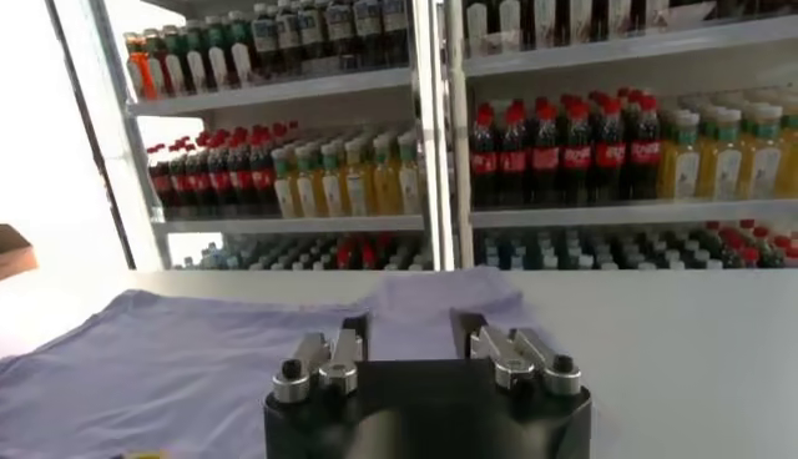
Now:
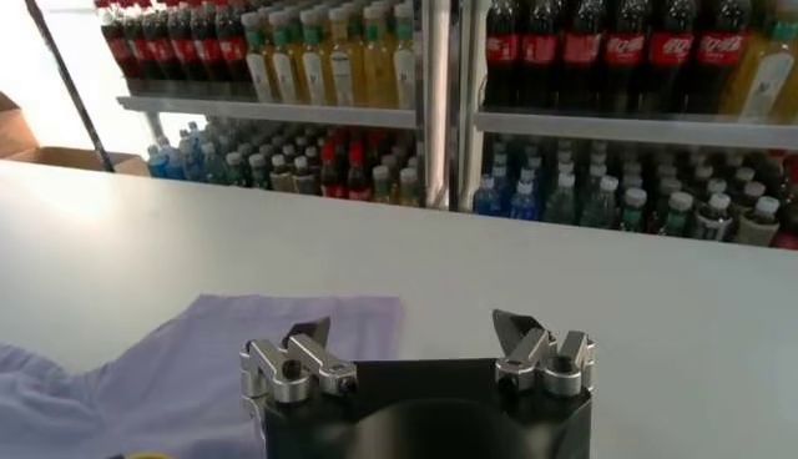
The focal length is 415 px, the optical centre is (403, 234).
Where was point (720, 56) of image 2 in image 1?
[647, 157]
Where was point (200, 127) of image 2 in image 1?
[218, 247]
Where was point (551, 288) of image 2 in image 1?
[561, 305]
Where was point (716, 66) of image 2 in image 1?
[646, 164]
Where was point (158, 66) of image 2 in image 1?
[195, 195]
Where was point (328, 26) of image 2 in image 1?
[344, 155]
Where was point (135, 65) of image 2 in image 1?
[174, 196]
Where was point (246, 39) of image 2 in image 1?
[274, 168]
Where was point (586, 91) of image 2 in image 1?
[554, 189]
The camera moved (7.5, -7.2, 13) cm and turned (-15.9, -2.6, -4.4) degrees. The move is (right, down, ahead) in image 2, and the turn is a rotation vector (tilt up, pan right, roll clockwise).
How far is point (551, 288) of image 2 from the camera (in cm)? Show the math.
In image 1: (561, 305)
Lens distortion: small
Corrected for the turn = (561, 305) rotated by (15.9, 2.6, 4.4) degrees = (579, 202)
Parallax in y = 202 - 288 = -86 px
Pixels from centre = 202 - 234 = -32 px
Depth = (focal length · move down - pixels from centre · move ahead) / parallax = (415 · (-7.2) - (-32) · 13) / (-86) = (-2988 - (-416)) / (-86) = -2572 / (-86) = 29.9 cm
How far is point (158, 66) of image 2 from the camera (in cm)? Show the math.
In image 1: (195, 195)
Lens distortion: small
Corrected for the turn = (195, 195) rotated by (15.9, 2.6, 4.4) degrees = (212, 58)
Parallax in x = 212 - 158 = 54 px
Pixels from centre = 212 - 403 = -191 px
Depth = (focal length · move right - pixels from centre · move ahead) / parallax = (415 · 7.5 - (-191) · 13) / 54 = (3112.5 - (-2483)) / 54 = 5595.5 / 54 = 103.6 cm
